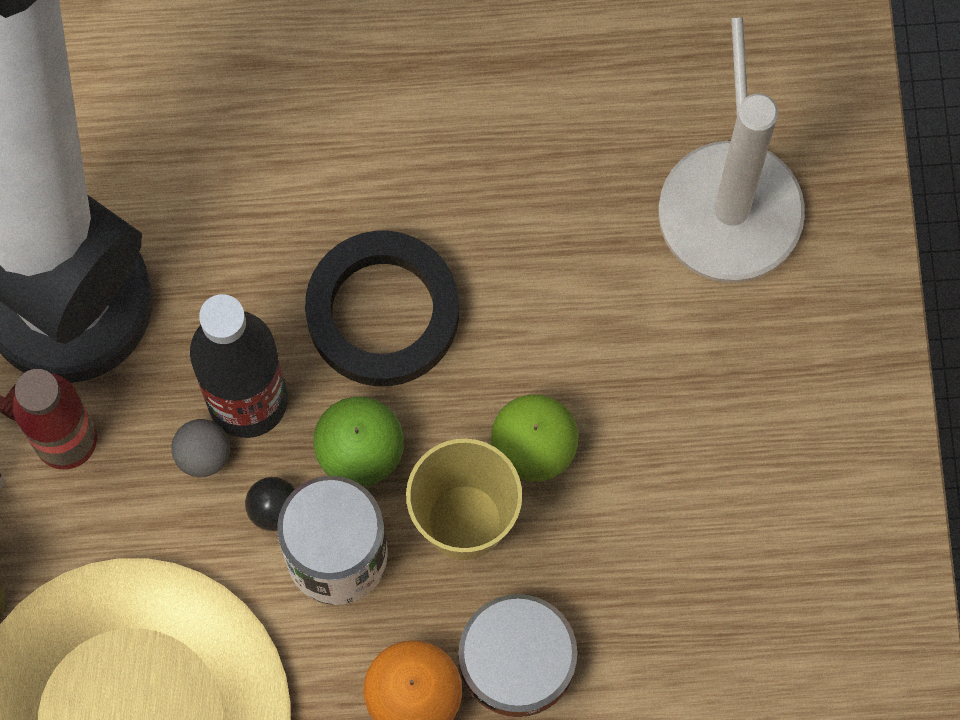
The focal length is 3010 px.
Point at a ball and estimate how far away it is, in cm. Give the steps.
Location: (267, 501)
Edge pixels: (255, 525), (276, 477)
Apparent size = √((276 − 255)² + (525 − 477)²) = 52 px
Actual size ≈ 3.8 cm
Distance from the camera = focal length × actual size ÷ apparent size = 3010 × 3.8 ÷ 52 = 220.0 cm
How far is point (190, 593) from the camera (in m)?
2.184
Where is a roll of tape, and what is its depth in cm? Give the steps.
Location: (366, 256)
Edge pixels: (382, 231), (382, 385)
Apparent size = 385 − 231 = 154 px
Actual size ≈ 11.7 cm
Distance from the camera = focal length × actual size ÷ apparent size = 3010 × 11.7 ÷ 154 = 228.7 cm
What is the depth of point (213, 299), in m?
2.013
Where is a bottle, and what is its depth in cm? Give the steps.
Location: (238, 368)
Edge pixels: (197, 378), (277, 352)
Apparent size = √((277 − 197)² + (378 − 352)²) = 84 px
Actual size ≈ 5.8 cm
Distance from the camera = focal length × actual size ÷ apparent size = 3010 × 5.8 ÷ 84 = 207.8 cm
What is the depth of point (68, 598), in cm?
218.3
